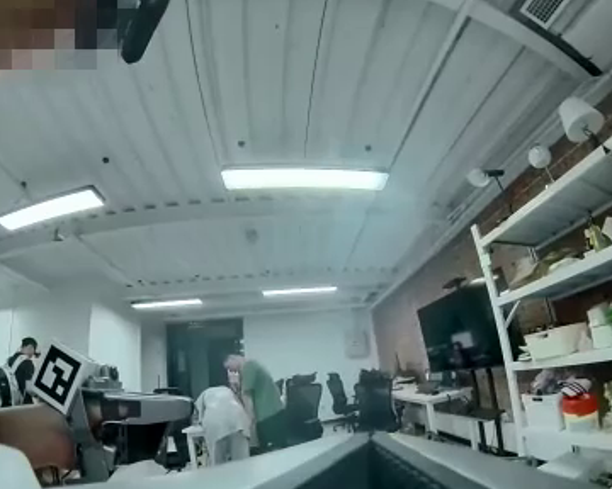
range to the surface at x=317, y=364 ... 4.82 m
the surface at x=288, y=337 distance from viewpoint ... 5.09 m
the surface at x=199, y=357 distance from lens ... 5.09 m
camera range to the surface at x=539, y=184 ... 1.57 m
